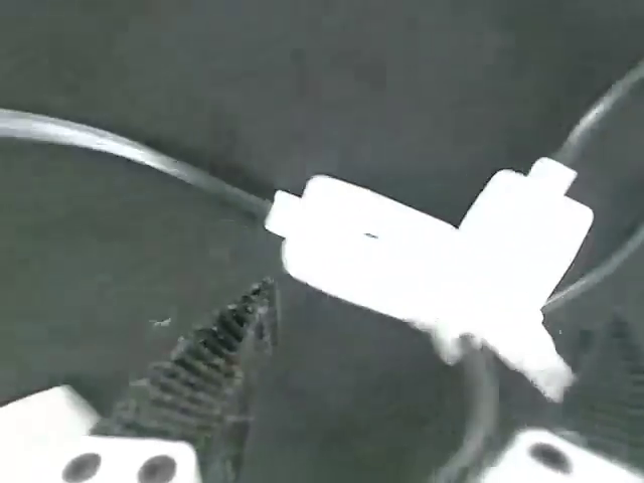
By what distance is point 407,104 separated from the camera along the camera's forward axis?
0.445 feet

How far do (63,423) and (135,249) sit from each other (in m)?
0.063

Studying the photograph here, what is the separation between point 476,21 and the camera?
130 millimetres

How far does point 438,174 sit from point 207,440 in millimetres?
101

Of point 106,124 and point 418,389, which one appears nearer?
point 106,124

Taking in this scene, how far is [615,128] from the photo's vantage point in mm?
146

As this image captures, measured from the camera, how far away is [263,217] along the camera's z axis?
0.461 feet

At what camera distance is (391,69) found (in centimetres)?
13.2

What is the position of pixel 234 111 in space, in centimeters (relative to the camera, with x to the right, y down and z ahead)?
(-2.8, -3.7, 13.0)

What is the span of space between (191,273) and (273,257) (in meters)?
0.026

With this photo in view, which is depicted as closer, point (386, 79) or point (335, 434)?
point (386, 79)

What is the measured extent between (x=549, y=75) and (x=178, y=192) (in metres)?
0.117

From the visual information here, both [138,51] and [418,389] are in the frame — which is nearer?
[138,51]

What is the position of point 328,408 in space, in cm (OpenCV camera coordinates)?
(-0.1, 6.1, 16.5)

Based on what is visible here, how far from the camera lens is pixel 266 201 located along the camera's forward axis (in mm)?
139

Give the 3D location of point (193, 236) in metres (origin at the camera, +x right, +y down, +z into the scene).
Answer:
(-0.042, -0.002, 0.140)

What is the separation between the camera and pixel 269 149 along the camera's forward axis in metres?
0.135

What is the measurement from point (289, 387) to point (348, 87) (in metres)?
0.103

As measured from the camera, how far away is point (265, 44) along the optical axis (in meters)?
0.126

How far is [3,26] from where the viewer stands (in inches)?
4.55

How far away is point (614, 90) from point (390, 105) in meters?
0.071
